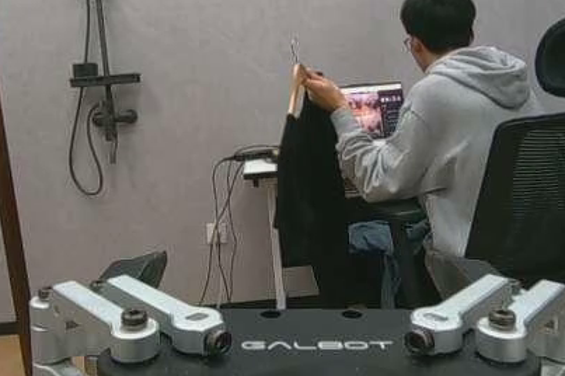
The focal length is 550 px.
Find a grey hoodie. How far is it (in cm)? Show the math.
Pixel: (475, 89)
Edges: (390, 198), (473, 48)
Size in pixels = sqrt((473 - 390)^2 + (198 - 48)^2) = 171 px
True size ≈ 43.5 cm
Depth = focal length * true size / size in pixels = 550 * 43.5 / 171 = 139.9 cm
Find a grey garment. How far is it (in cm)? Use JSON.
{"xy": [369, 236], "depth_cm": 168.3}
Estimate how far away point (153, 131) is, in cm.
243.3
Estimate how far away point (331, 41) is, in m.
2.40
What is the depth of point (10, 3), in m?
2.37
